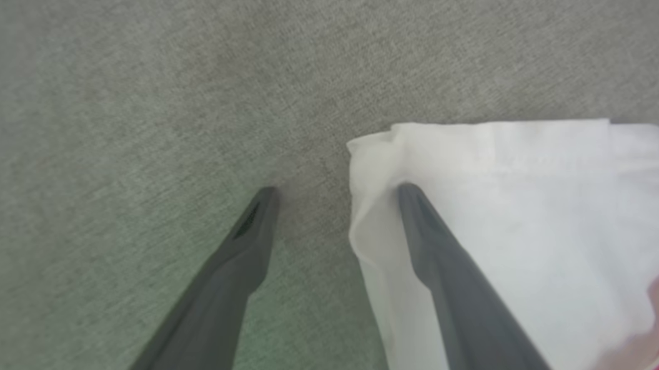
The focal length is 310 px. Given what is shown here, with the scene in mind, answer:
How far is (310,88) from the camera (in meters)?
0.108

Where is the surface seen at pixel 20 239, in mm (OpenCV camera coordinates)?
(-105, 19, 109)

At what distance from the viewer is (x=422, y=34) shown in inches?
4.25

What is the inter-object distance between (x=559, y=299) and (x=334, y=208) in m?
0.091

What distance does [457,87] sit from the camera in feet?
0.355

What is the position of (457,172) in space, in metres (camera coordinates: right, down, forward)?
(0.046, -0.005, 0.106)

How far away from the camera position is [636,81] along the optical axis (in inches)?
4.36

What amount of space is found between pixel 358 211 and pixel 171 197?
6.4cm

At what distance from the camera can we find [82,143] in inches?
4.28

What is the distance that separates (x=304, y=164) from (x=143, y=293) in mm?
70

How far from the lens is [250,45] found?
108 mm

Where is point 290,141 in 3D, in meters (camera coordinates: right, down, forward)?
(-0.013, -0.015, 0.108)

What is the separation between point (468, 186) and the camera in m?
0.107

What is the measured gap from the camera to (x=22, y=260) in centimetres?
10.9

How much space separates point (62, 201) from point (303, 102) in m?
0.089

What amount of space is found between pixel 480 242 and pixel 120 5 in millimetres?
154

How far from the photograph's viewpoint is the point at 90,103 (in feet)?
0.356

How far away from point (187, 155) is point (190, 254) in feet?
0.111
